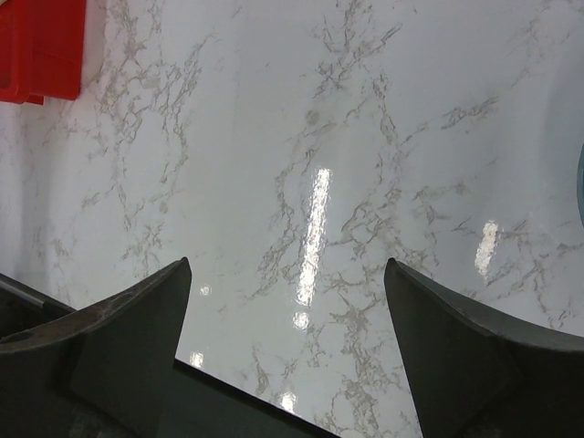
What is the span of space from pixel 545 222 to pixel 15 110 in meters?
0.63

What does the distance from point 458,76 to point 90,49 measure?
408 mm

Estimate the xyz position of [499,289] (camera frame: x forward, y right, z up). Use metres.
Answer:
(0.261, 0.154, -0.051)

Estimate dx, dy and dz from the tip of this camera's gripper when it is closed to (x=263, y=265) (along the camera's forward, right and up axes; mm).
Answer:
(196, -24, -24)

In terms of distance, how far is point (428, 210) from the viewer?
0.28 metres

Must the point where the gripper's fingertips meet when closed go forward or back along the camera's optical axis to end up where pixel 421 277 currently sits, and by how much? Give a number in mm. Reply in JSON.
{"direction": "back", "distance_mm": 26}

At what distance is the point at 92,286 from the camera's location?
0.46 m

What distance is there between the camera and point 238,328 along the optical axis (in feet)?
1.19

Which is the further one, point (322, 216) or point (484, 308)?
point (322, 216)

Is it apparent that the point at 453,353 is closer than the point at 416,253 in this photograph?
Yes

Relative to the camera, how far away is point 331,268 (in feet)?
1.03

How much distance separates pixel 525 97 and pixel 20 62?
1.495 feet

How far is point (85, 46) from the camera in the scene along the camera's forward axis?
42.5 cm

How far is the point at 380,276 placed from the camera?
29.8 cm

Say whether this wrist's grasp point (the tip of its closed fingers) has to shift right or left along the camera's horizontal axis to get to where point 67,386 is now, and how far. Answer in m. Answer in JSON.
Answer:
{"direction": "left", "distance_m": 0.042}

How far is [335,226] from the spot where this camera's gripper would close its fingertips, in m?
0.17

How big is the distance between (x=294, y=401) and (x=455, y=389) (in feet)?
0.95

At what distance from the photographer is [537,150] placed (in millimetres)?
243

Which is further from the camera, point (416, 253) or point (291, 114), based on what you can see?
point (291, 114)

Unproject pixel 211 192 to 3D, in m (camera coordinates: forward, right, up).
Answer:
(0.364, -0.081, 0.027)

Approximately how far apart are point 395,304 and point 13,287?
60.4 cm

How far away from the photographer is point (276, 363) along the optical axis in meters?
0.35

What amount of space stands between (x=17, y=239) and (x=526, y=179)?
0.63 meters

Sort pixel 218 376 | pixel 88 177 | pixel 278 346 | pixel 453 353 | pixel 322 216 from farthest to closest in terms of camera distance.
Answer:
pixel 88 177 > pixel 218 376 > pixel 278 346 > pixel 322 216 > pixel 453 353

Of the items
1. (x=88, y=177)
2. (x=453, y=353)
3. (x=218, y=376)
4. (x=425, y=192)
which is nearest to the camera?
(x=453, y=353)

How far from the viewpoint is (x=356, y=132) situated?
11.65 inches

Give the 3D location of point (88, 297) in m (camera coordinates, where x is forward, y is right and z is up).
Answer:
(0.462, -0.263, -0.101)
